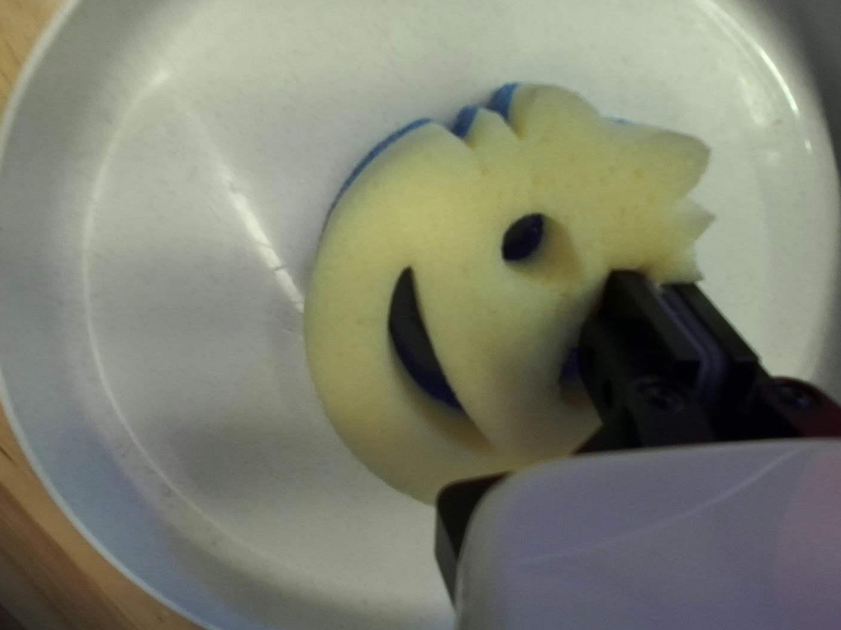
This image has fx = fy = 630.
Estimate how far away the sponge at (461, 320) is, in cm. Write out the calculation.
True size ≈ 10.3 cm
Edges: (364, 464), (602, 116)
Size in pixels = √((602 − 364)² + (464 − 116)²) = 422 px
Depth = focal length × true size ÷ size in pixels = 630 × 10.3 ÷ 422 = 15.4 cm
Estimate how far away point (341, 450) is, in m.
0.206
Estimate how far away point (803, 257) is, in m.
0.184
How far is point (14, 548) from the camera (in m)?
0.220
